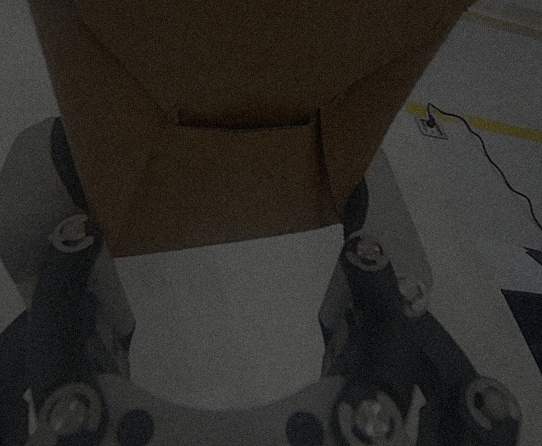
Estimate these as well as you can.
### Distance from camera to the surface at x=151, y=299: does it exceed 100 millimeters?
yes

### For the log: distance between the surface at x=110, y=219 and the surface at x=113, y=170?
16 millimeters

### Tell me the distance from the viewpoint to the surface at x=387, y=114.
The depth is 94 millimeters.

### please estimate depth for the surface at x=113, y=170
It's 86 millimeters away.

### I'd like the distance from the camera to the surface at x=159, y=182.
It's 93 millimeters away.

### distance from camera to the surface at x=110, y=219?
Estimated at 96 millimeters.

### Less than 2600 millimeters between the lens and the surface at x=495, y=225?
yes

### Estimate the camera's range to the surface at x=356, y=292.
I'd say 90 millimeters.

